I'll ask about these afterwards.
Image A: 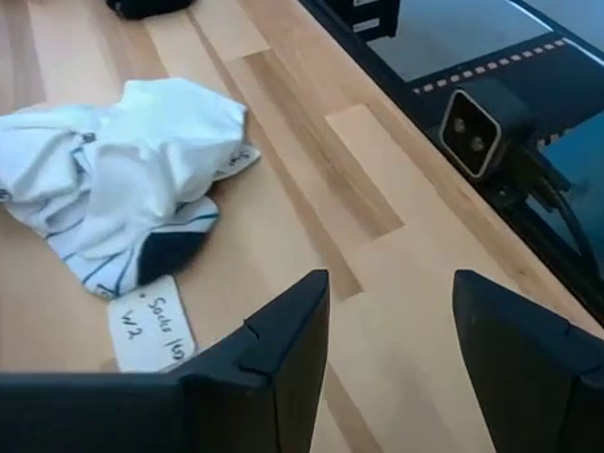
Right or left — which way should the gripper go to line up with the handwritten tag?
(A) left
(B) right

(A) left

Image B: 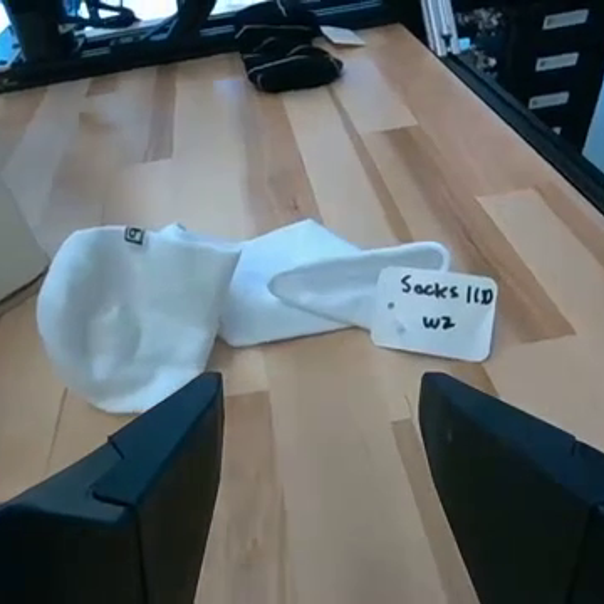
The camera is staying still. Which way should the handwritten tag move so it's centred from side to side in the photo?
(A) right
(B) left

(B) left

